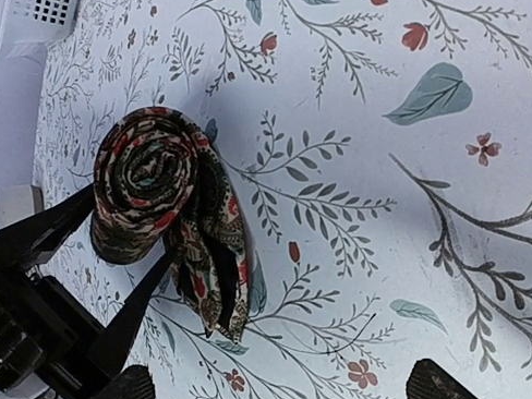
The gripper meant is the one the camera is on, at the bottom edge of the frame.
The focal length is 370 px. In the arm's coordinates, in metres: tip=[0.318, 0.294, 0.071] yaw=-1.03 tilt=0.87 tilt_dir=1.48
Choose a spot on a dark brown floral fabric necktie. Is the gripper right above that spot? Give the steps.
Dark brown floral fabric necktie: pixel (160, 178)
Where the gripper would land: (383, 325)
Offset right in the picture ~ -0.100 m
Offset up in the picture ~ 0.063 m
Picture right, in the arm's axes = (cos(yaw), sin(yaw)) = (cos(-1.03), sin(-1.03)) = (0.515, -0.857)
Picture up, in the arm's axes = (-sin(yaw), cos(yaw)) = (0.857, 0.515)
Move = offset right * picture right + offset up * picture up = -0.100 * (0.515, -0.857) + 0.063 * (0.857, 0.515) = (0.002, 0.118) m
Goal = tip + move = (0.318, 0.294) + (0.002, 0.118) = (0.320, 0.412) m
Distance to move = sqrt(0.002**2 + 0.118**2) = 0.118 m
Lined up (within 0.02 m)? 0.118 >= 0.02, so no
